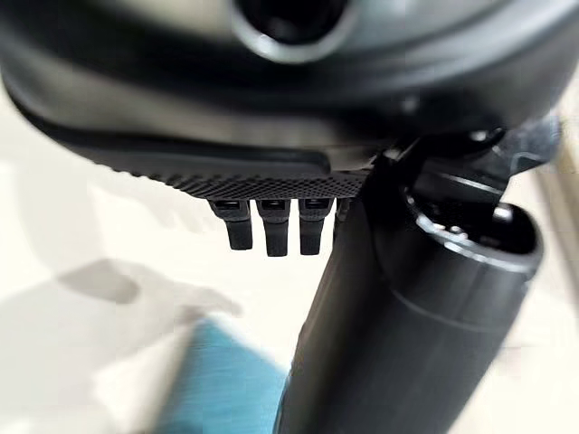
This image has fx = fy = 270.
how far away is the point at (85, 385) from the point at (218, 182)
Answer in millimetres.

187

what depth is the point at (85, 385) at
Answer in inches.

6.9

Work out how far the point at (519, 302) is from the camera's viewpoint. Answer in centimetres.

5.5

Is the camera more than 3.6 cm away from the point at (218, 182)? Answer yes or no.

Yes.

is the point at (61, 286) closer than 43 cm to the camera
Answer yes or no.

Yes.

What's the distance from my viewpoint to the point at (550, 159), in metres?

0.057

